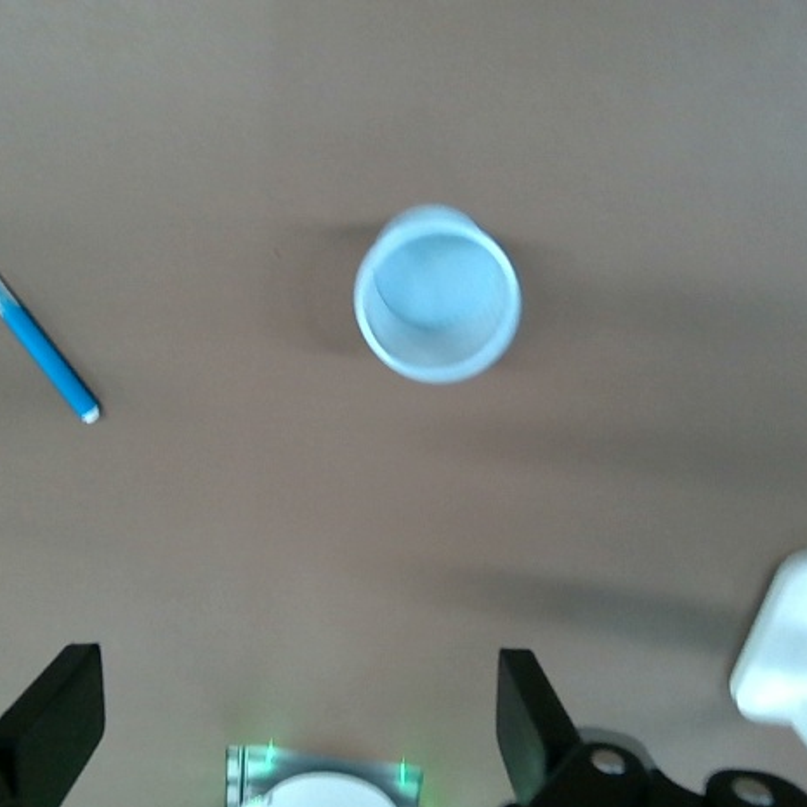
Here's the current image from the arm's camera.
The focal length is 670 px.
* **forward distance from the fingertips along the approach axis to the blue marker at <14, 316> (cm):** 34
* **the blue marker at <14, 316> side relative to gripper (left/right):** left
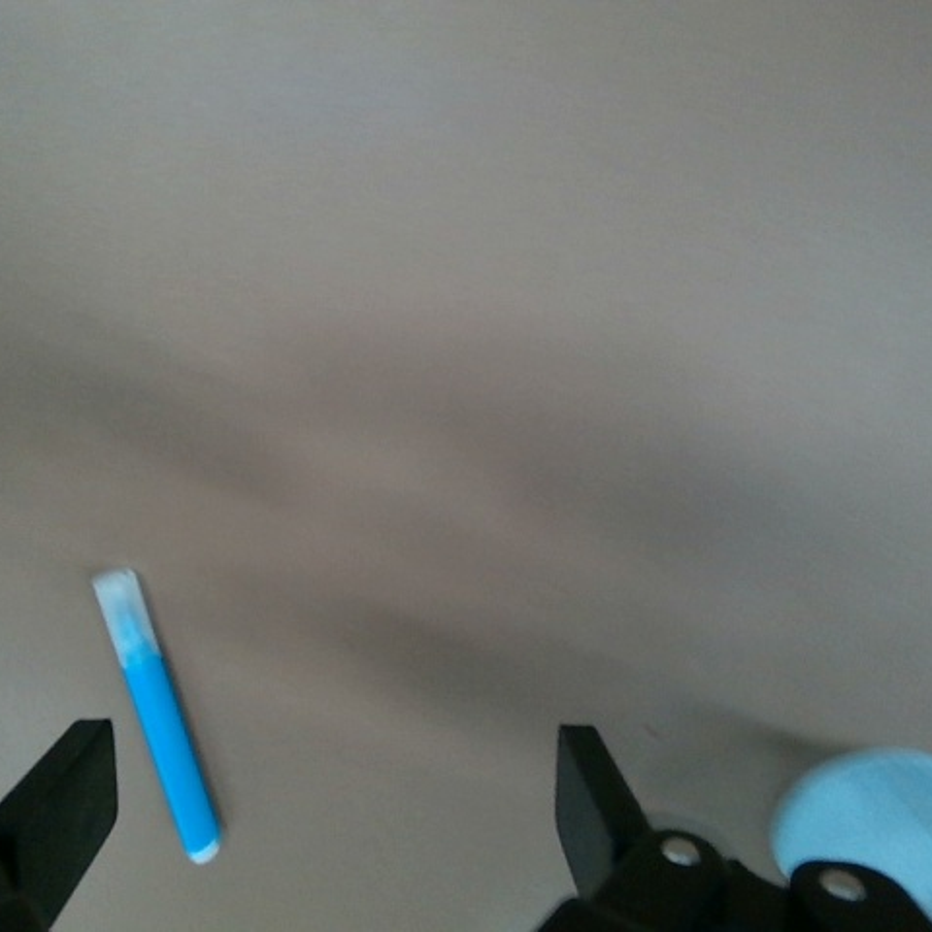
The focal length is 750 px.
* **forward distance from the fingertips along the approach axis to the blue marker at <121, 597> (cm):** 12
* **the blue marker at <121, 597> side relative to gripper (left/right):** left
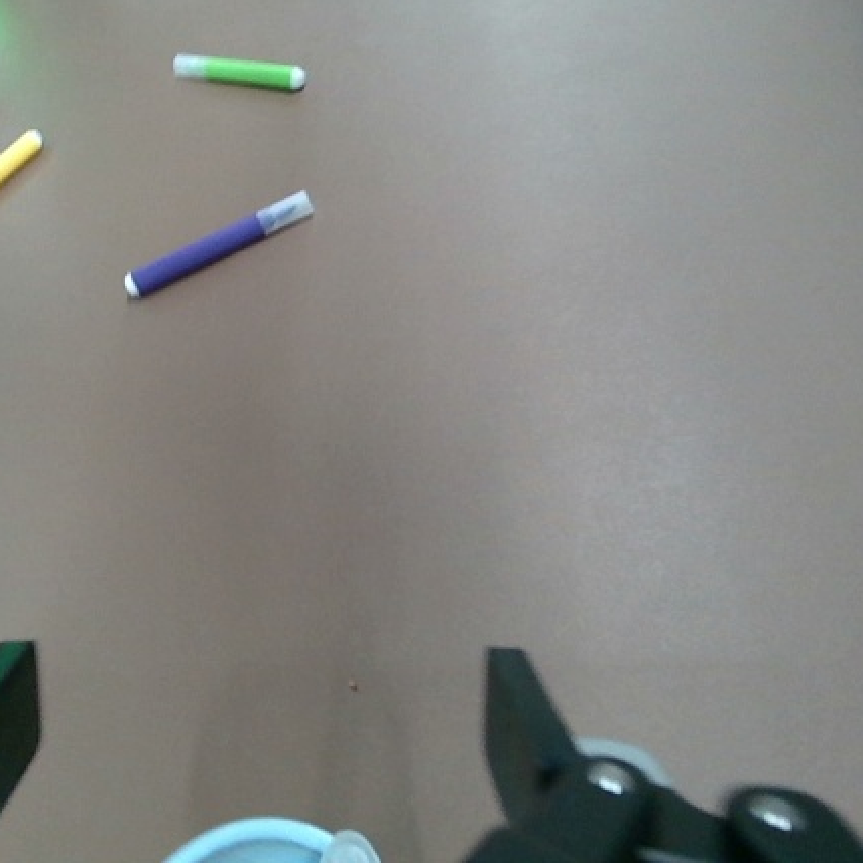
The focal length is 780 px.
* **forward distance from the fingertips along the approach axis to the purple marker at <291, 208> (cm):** 36
